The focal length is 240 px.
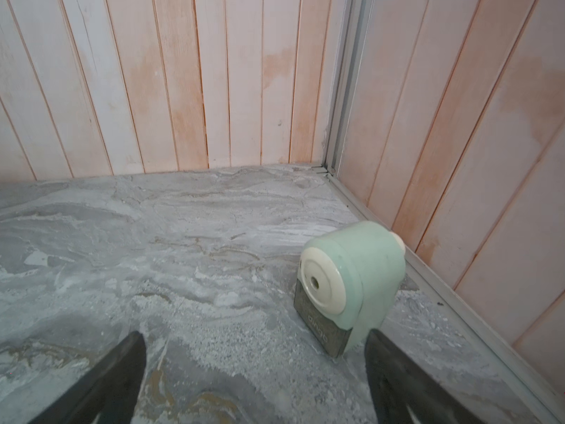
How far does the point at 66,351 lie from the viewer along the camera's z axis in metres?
0.18

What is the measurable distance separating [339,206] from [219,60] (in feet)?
1.07

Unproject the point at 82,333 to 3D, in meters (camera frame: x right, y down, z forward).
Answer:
(-0.176, 0.100, 0.191)

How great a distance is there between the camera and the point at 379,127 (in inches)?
16.47

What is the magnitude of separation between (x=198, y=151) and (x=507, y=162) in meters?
0.47

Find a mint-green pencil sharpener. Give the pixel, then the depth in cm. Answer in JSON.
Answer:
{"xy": [353, 279], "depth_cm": 15.9}

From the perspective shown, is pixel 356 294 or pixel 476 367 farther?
pixel 476 367

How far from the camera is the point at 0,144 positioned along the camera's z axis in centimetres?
39.4

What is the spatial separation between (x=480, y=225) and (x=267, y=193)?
278 millimetres

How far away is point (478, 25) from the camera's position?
27.1 cm

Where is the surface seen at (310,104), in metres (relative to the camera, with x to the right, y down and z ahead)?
(0.053, -0.206, 0.492)

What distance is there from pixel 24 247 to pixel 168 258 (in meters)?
0.19

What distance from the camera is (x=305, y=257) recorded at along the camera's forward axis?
0.18 m

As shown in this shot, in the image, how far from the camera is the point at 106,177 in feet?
1.41

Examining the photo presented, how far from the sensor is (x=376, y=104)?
418mm

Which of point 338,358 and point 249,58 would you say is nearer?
point 338,358

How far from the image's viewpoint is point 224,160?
505 mm

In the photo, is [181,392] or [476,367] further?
[476,367]
